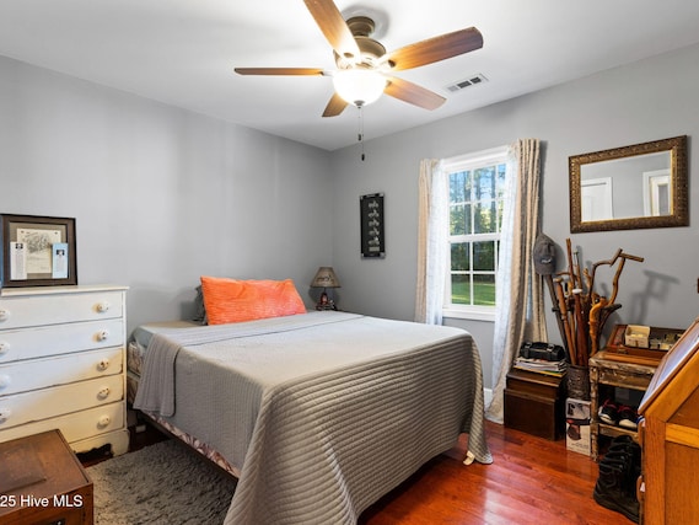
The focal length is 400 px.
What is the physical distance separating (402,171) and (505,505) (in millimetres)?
2832

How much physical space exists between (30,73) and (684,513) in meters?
3.79

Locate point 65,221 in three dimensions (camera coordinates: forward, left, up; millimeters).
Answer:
(2786, 1915, 274)

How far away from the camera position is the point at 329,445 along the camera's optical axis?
5.38 feet

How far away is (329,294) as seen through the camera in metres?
4.50

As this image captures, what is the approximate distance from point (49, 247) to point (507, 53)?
319 cm

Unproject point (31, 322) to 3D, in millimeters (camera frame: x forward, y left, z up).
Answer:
(2250, 1729, -328)

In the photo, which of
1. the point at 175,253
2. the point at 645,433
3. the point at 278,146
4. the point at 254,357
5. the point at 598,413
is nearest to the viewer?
the point at 645,433

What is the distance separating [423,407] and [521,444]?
3.21 ft

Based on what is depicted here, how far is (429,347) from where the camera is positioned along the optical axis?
7.33 feet

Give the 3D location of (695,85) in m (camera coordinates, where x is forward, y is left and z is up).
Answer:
(2.34, -2.08, 1.06)

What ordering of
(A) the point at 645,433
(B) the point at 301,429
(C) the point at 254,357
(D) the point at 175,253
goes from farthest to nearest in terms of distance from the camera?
(D) the point at 175,253 → (C) the point at 254,357 → (B) the point at 301,429 → (A) the point at 645,433

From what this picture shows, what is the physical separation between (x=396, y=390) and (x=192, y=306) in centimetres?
213

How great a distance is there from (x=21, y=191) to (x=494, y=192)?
3.39 meters

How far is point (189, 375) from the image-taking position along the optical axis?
206 centimetres

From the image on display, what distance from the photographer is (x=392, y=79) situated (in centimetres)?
215

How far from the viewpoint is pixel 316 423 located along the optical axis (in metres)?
1.62

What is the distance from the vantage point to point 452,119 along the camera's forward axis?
348cm

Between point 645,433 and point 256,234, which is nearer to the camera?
point 645,433

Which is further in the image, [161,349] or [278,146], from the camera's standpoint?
[278,146]

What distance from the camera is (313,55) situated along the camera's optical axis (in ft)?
8.25

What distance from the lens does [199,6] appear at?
2.06 meters

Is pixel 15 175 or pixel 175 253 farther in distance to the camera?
pixel 175 253
